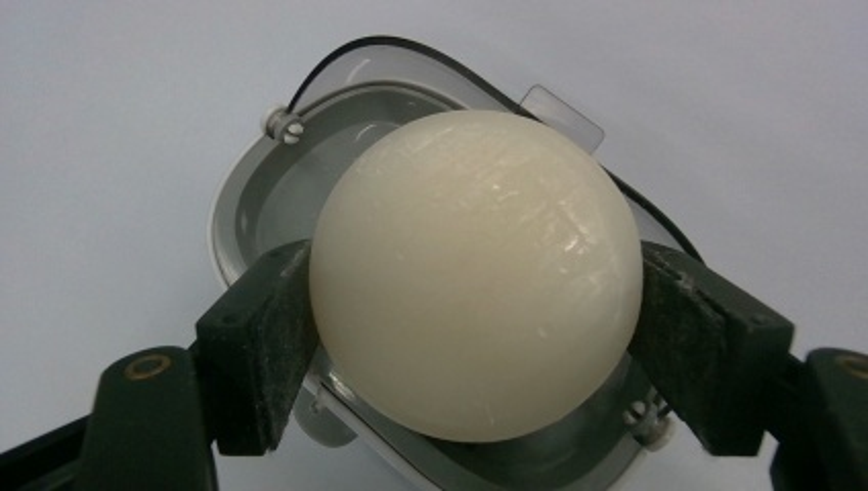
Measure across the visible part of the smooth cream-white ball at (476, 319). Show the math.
True size ≈ 5.8 cm
Opposite edges: (476, 111), (476, 440)
Apparent size = 440 − 111 = 329 px
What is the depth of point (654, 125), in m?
0.165
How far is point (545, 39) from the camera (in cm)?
17.5
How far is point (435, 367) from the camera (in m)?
0.073
